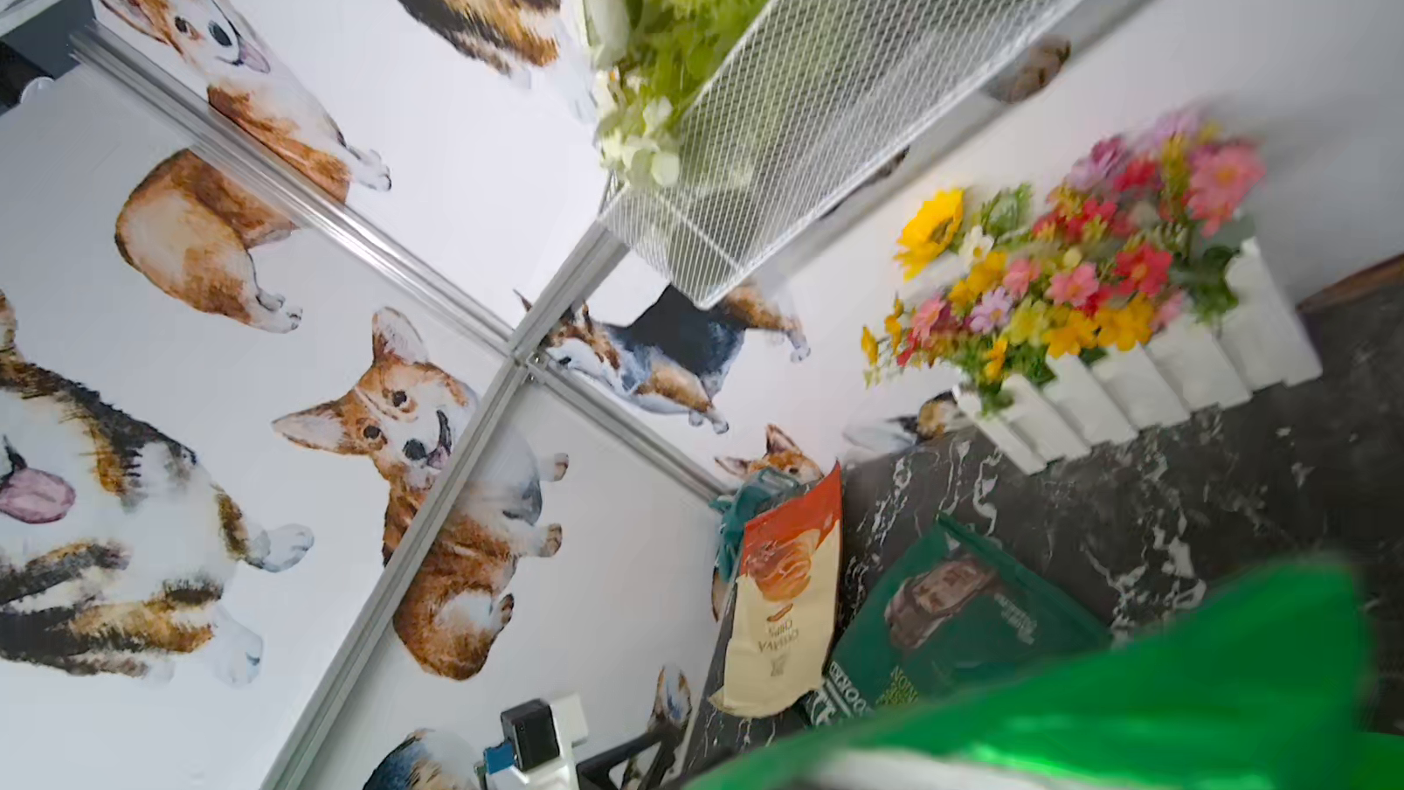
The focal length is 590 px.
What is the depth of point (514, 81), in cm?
54.1
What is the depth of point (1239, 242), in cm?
37.4
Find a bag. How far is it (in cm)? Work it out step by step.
Position in the image: (791, 541)
Edge pixels: (762, 716), (806, 492)
Size in pixels = √((806 - 762)² + (716 - 492)²) = 228 px
True size ≈ 29.0 cm
Distance from the camera = focal length · true size / size in pixels = 590 · 29.0 / 228 = 75.0 cm
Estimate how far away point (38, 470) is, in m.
0.545
